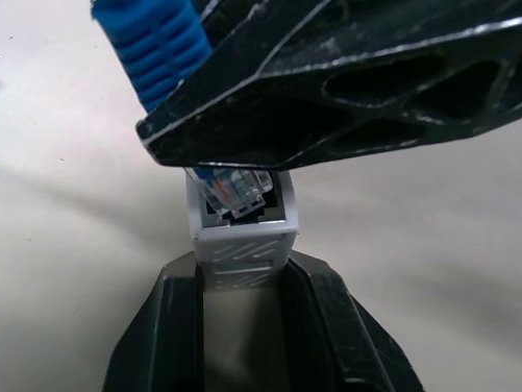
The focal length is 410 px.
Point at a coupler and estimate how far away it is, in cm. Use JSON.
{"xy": [242, 236], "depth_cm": 7.6}
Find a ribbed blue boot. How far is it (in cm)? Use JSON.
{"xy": [152, 43], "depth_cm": 5.6}
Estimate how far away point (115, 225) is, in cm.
11.9
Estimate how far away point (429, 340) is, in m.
0.09
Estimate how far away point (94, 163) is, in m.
0.14
